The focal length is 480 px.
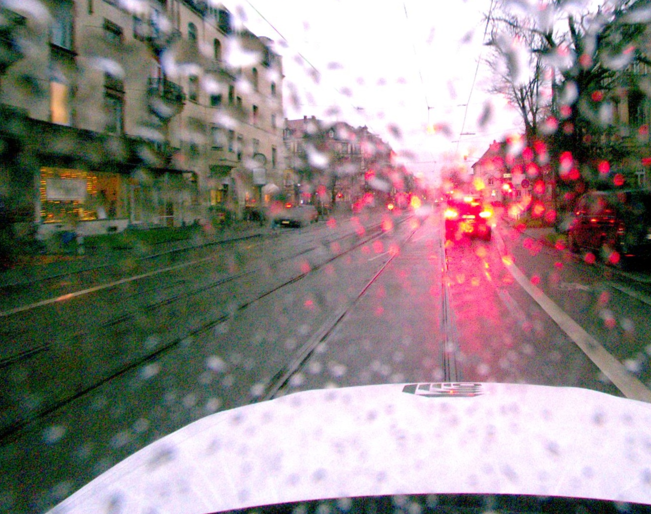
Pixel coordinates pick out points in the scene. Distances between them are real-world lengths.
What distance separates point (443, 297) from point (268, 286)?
337 cm

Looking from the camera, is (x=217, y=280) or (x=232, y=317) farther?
(x=217, y=280)

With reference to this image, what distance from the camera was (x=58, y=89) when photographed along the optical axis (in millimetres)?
26941

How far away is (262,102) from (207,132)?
40.8 feet

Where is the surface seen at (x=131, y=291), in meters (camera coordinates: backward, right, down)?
(-10.15, -3.42, 0.58)

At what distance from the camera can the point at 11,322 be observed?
802 centimetres

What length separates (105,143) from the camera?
27255 mm

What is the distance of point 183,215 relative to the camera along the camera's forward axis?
114 feet

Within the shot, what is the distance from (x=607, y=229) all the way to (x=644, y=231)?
0.81 m

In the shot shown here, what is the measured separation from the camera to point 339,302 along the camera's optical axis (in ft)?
25.4

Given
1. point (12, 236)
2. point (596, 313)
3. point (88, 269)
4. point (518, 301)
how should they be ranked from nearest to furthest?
point (596, 313) < point (518, 301) < point (88, 269) < point (12, 236)

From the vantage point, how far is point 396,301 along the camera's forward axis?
7.53 m

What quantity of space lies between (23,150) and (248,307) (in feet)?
62.8

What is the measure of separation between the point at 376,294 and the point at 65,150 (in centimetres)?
2161

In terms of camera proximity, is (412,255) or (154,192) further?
(154,192)

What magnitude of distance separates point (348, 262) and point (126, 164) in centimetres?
1858

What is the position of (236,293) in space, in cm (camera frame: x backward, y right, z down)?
(-909, -143, 60)

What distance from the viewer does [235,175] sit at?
42.6m

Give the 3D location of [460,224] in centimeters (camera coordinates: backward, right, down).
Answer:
(-1819, 524, -119)

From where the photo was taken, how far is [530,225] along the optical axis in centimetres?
2560

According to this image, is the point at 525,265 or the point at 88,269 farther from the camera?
the point at 88,269

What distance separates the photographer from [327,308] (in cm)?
738

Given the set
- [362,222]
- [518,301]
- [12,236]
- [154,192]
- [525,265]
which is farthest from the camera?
[362,222]
